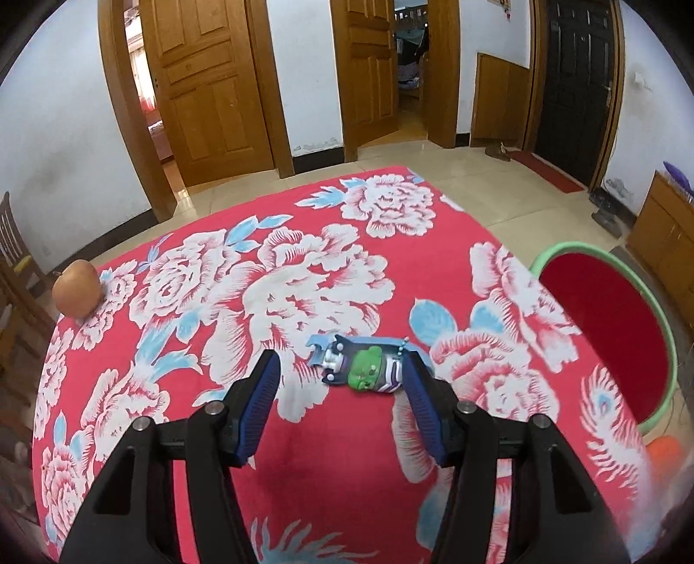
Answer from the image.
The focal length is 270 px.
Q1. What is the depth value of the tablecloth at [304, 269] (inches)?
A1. ~8.6 in

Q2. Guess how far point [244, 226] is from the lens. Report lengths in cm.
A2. ~27.3 cm

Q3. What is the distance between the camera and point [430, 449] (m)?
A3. ~0.071 m

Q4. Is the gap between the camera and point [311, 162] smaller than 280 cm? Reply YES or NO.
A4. YES

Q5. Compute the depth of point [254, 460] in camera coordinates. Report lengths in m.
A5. ~0.120 m

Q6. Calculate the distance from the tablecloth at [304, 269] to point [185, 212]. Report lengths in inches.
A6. ~66.7 in

